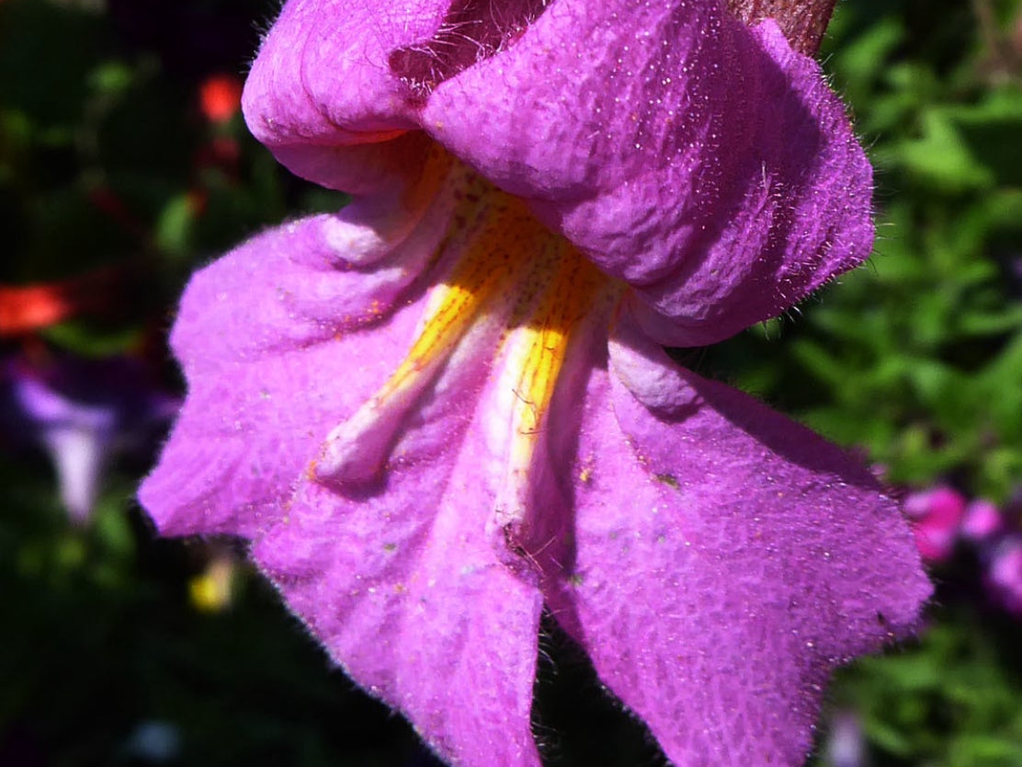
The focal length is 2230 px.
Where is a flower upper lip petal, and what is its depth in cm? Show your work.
Pixel: (668, 138)
Edge pixels: (533, 24), (834, 271)
Size in pixels = √((834 - 533)² + (271 - 24)²) = 389 px
Physical size ≈ 2.1 cm
Distance from the camera = focal length × physical size / size in pixels = 2230 × 2.1 / 389 = 12.0 cm
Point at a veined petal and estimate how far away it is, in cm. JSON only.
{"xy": [428, 602], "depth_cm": 13.9}
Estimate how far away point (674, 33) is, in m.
0.121
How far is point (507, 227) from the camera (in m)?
0.142
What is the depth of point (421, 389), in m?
0.140
